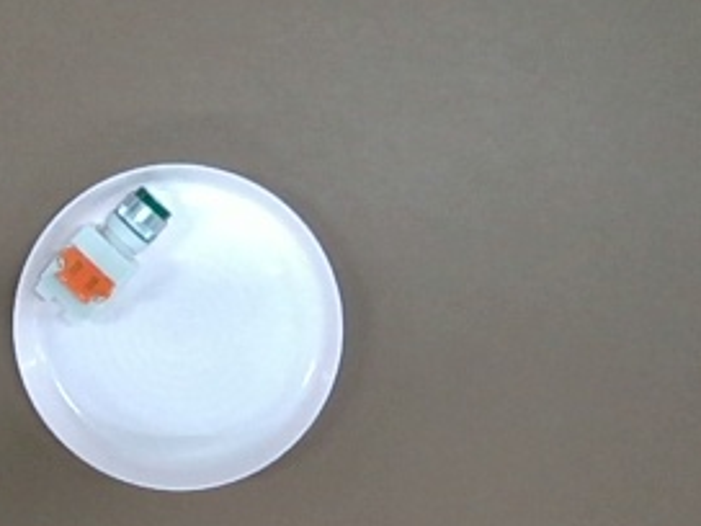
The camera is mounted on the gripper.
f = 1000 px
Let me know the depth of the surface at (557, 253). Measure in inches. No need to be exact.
about 23 in

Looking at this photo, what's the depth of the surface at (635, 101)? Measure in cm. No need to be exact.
about 59 cm

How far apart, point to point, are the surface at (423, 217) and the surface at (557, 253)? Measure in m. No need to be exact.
about 0.08 m

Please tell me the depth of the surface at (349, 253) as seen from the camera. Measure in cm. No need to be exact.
about 57 cm

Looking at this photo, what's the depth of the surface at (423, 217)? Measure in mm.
about 578 mm

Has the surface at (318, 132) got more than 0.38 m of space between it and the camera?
yes

